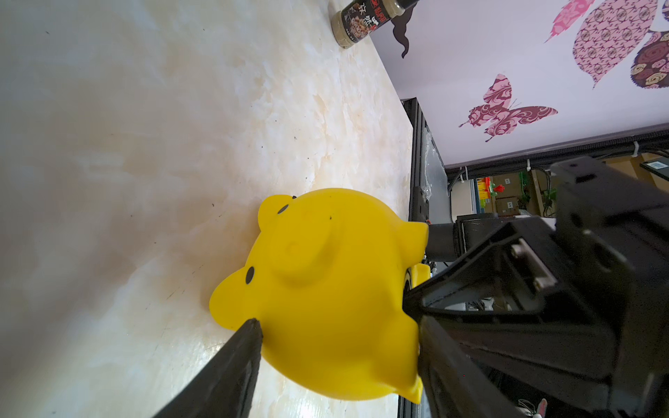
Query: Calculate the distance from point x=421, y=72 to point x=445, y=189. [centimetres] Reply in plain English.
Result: Just about 32.2 centimetres.
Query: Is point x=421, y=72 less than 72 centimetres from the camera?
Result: Yes.
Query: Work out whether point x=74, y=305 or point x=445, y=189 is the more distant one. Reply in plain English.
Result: Farther: point x=445, y=189
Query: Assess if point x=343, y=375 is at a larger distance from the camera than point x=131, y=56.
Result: No.
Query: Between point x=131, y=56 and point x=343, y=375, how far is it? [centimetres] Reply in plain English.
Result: The distance is about 17.1 centimetres.
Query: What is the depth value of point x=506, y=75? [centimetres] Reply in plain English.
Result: Point x=506, y=75 sits about 48.3 centimetres away.
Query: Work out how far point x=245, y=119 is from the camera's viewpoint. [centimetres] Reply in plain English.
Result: Point x=245, y=119 sits about 16.6 centimetres away.
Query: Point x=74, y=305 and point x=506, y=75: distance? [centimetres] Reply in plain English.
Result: Somewhere around 66.2 centimetres.
